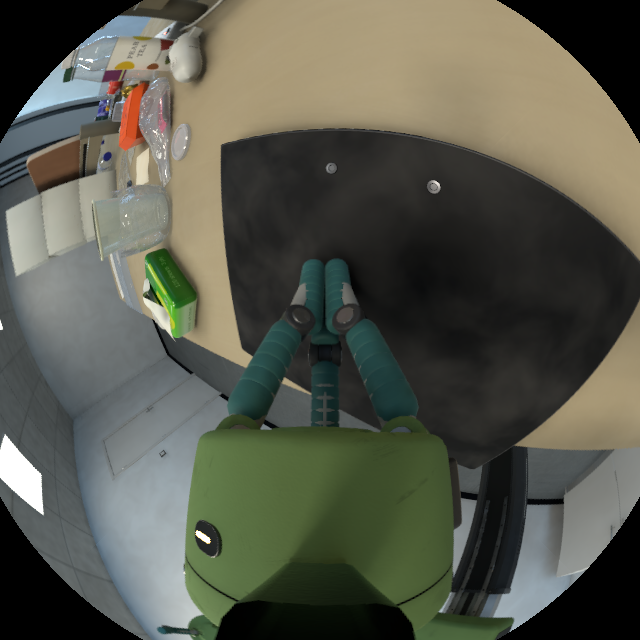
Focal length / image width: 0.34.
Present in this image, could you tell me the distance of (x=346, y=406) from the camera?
20.7 cm

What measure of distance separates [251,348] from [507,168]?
10.95 inches

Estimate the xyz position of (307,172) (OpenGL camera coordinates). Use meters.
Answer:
(-0.007, 0.088, -0.111)

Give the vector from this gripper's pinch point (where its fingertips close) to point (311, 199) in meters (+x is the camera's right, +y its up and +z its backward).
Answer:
(-0.008, 0.051, 0.008)

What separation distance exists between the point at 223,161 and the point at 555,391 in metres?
0.301

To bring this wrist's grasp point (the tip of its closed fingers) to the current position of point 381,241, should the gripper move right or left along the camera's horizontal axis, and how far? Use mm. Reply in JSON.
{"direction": "right", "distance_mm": 30}

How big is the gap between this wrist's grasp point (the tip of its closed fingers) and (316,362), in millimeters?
48

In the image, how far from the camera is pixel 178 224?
24.7 cm

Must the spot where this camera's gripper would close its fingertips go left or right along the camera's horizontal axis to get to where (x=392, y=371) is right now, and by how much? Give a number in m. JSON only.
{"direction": "right", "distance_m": 0.020}

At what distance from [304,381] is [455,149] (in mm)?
227

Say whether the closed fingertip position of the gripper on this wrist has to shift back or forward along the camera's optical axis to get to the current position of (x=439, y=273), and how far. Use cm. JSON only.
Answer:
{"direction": "back", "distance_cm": 2.6}

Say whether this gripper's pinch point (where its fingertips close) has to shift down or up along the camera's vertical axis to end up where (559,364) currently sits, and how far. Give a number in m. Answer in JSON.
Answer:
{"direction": "down", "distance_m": 0.049}

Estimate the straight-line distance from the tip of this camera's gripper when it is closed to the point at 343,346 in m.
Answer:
0.059

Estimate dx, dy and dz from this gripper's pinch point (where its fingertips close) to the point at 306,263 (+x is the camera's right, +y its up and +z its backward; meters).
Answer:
(-0.011, 0.011, 0.003)

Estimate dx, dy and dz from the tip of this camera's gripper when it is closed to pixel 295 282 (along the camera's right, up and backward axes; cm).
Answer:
(-2.1, 0.6, -3.3)

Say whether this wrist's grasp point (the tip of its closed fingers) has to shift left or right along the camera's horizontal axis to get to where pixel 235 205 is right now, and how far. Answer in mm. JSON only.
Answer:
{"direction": "left", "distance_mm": 72}

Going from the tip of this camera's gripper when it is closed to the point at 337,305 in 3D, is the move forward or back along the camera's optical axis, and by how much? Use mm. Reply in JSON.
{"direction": "back", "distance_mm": 29}

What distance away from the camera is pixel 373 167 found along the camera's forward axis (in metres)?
0.091

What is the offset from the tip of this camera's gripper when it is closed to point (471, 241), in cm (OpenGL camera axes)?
(7.0, 1.6, 4.4)

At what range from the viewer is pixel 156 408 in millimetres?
2446
